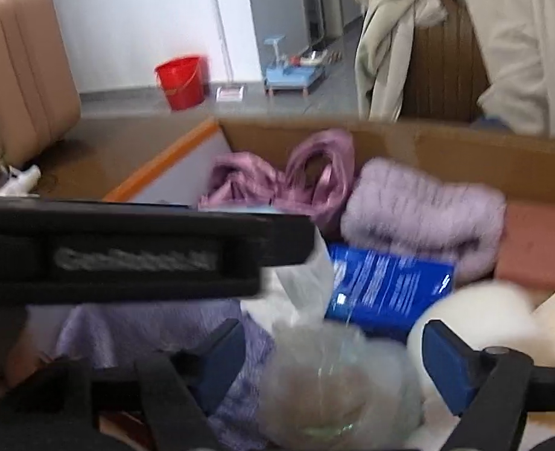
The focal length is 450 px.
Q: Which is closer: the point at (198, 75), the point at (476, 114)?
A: point at (476, 114)
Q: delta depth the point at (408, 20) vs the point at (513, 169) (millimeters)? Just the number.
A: 560
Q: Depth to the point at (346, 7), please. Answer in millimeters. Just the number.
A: 3802
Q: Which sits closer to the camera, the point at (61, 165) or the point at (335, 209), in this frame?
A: point at (335, 209)
